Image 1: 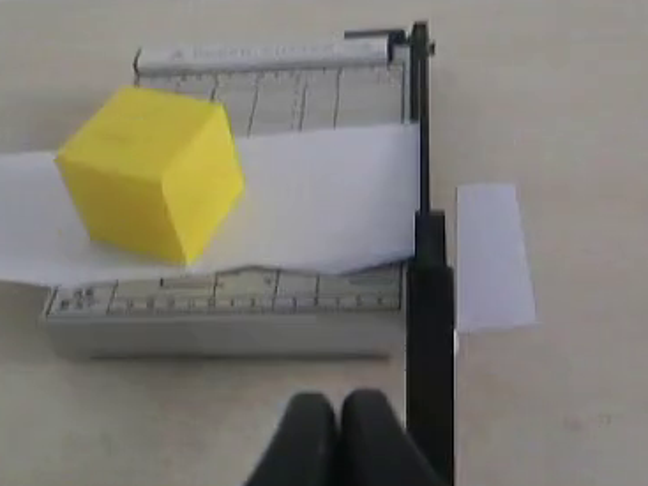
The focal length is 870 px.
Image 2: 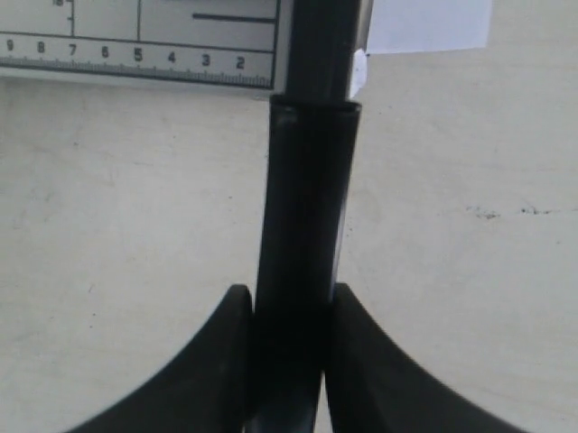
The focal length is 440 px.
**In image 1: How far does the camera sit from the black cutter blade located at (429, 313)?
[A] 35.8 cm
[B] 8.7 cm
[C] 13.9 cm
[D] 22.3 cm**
[A] 35.8 cm

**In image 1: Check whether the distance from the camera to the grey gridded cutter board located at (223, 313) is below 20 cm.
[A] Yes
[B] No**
[B] No

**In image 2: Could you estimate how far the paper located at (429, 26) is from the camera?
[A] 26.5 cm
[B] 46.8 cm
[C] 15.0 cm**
[C] 15.0 cm

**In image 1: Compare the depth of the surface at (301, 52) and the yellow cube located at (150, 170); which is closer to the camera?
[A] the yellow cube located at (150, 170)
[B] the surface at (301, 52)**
[A] the yellow cube located at (150, 170)

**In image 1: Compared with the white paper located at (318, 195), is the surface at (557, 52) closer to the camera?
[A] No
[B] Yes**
[A] No

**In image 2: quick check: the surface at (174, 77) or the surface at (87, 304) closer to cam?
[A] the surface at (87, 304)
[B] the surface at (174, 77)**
[B] the surface at (174, 77)

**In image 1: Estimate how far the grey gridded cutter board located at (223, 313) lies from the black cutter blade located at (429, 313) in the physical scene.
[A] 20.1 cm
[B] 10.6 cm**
[B] 10.6 cm

